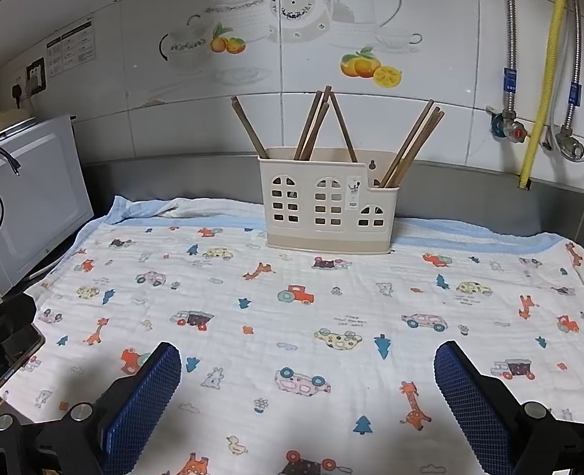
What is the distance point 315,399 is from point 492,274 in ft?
1.069

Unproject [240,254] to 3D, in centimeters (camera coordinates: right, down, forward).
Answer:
(-7.8, 2.5, 47.9)

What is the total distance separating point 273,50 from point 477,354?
53.0 centimetres

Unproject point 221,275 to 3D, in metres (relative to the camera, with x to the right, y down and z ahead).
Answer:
(-0.098, 0.052, 0.435)

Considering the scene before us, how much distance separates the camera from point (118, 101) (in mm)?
553

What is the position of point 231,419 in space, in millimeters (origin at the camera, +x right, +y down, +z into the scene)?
(-56, 162, 249)

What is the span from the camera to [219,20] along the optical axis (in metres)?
0.450

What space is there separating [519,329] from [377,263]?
0.223m

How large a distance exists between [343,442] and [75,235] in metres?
0.635

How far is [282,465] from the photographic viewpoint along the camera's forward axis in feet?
0.687

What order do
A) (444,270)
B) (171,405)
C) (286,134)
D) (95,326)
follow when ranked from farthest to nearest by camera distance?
(286,134) → (444,270) → (95,326) → (171,405)

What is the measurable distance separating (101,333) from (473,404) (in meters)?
0.402

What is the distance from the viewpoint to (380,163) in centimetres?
45.1

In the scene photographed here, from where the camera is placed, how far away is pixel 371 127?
506 mm

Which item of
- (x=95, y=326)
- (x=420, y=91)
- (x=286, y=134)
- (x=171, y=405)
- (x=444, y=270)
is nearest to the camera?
(x=171, y=405)

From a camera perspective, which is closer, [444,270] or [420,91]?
[444,270]

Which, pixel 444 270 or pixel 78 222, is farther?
pixel 78 222

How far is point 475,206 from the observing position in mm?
508

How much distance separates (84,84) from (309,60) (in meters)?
0.497

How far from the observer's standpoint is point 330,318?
356mm

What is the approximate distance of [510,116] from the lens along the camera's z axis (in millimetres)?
402

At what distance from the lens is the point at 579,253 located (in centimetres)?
38.0
